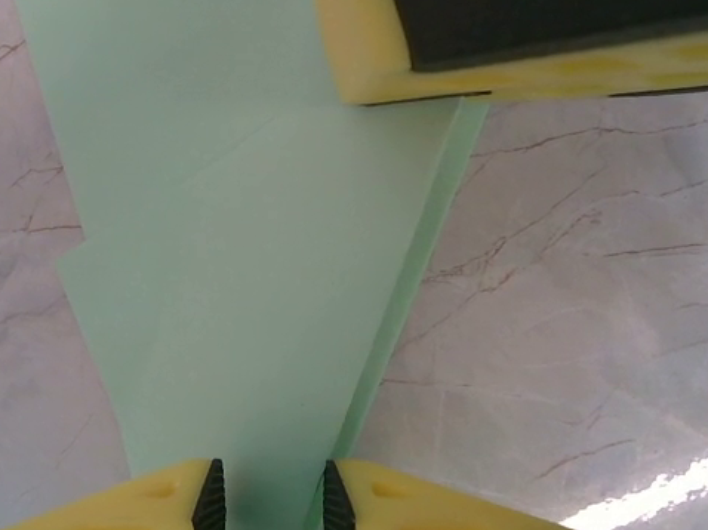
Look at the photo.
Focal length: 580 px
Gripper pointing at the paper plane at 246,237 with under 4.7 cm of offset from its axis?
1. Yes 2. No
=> 1
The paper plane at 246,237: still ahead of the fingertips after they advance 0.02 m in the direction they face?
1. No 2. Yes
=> 2
